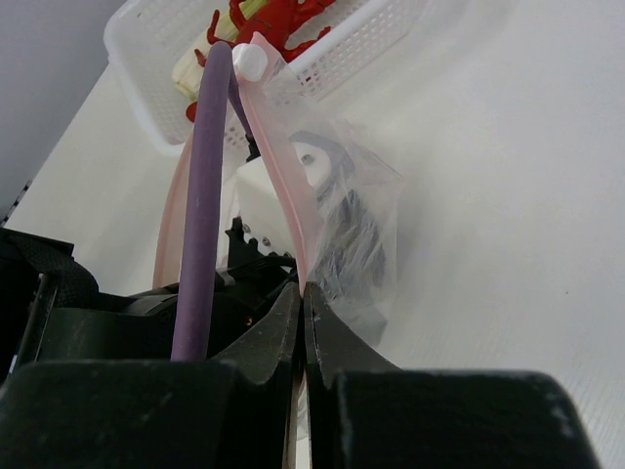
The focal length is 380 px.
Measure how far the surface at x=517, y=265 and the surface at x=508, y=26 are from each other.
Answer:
about 26.6 centimetres
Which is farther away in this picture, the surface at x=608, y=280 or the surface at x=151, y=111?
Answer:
the surface at x=151, y=111
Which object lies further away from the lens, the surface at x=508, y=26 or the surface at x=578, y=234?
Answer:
the surface at x=508, y=26
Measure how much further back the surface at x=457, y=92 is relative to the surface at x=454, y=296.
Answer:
about 5.9 centimetres
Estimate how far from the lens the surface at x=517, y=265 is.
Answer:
about 34.0 centimetres
